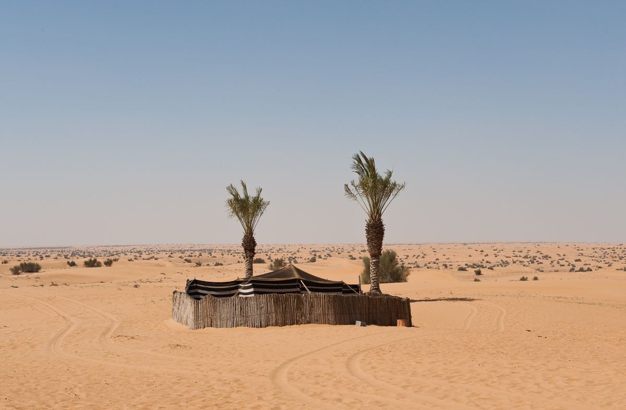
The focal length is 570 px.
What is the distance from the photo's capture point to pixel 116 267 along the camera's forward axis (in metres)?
64.3

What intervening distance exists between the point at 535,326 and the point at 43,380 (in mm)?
18358

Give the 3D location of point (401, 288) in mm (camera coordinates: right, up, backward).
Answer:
(6448, -6067, -41406)

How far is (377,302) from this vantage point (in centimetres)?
2155

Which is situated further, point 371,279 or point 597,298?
point 597,298

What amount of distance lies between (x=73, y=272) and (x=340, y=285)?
133 feet

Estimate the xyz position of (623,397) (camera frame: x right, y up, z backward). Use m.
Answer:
(5.77, -3.58, -10.57)

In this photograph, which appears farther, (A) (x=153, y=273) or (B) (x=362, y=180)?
(A) (x=153, y=273)

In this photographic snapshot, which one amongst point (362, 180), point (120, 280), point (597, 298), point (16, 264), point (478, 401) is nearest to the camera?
point (478, 401)

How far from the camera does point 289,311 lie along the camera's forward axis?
2102 centimetres

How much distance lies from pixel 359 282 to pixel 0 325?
16602 mm

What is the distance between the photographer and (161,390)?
39.4 feet

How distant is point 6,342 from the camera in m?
18.9

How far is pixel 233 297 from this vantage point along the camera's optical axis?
71.2ft

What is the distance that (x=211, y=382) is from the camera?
12.7m

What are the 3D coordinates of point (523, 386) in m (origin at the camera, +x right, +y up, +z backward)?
(4.31, -3.71, -11.62)

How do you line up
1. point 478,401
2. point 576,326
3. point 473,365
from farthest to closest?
1. point 576,326
2. point 473,365
3. point 478,401

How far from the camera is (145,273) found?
199 ft

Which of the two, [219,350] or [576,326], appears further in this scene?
[576,326]

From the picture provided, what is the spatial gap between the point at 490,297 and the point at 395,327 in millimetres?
15628

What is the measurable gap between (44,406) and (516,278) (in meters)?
50.6

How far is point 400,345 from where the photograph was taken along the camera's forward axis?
1661cm

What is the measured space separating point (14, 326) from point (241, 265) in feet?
150
